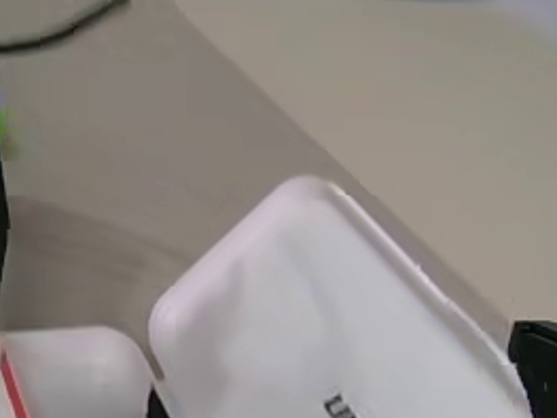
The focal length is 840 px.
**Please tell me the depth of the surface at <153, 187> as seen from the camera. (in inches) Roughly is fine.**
Around 18in.

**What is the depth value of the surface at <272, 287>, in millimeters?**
Around 293mm.

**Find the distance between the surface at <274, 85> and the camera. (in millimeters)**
Around 642mm.

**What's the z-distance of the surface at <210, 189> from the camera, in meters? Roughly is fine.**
Around 0.48m.

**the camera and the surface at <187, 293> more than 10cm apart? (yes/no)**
Yes.

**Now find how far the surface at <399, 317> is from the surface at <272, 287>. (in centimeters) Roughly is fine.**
Around 5cm.

